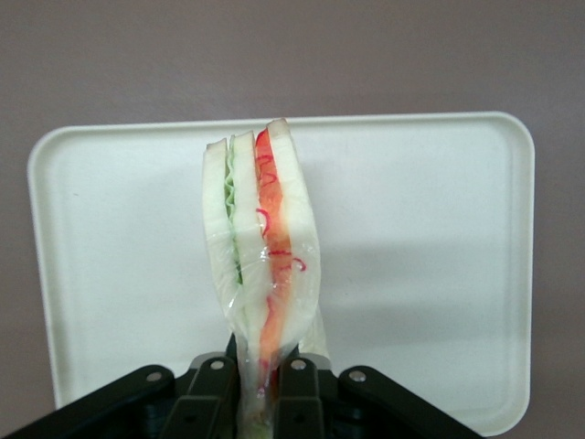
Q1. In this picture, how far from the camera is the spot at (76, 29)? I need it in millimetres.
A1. About 257 mm

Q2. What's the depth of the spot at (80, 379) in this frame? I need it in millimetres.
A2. About 278 mm

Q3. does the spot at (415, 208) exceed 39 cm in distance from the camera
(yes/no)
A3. No

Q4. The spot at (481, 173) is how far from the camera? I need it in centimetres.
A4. About 28.4 cm

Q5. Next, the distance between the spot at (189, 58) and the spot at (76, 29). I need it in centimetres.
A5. About 8.3 cm

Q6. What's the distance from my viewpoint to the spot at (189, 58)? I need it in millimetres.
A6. About 264 mm

